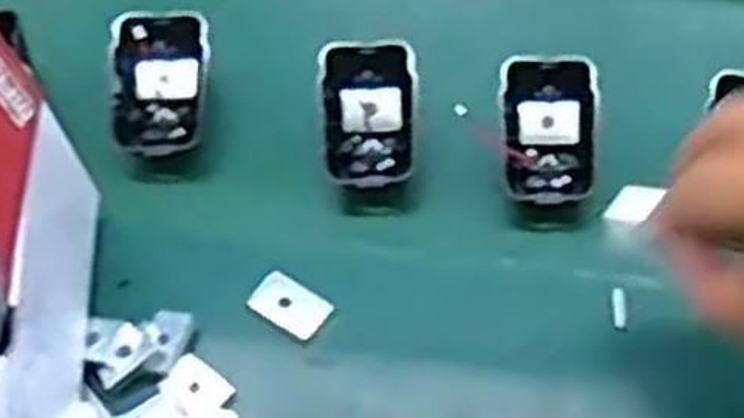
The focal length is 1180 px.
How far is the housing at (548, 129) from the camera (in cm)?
55.6
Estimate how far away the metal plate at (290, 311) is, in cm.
52.3
